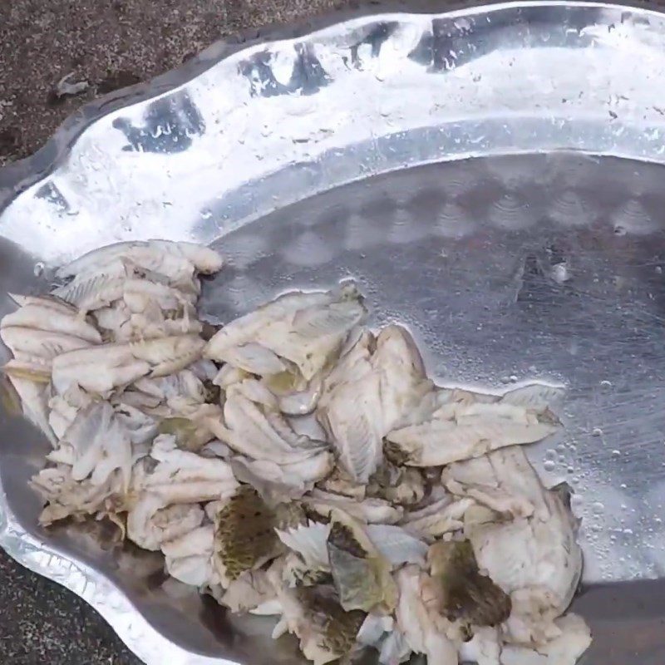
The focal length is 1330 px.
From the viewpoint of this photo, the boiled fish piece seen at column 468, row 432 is 0.642 m away.
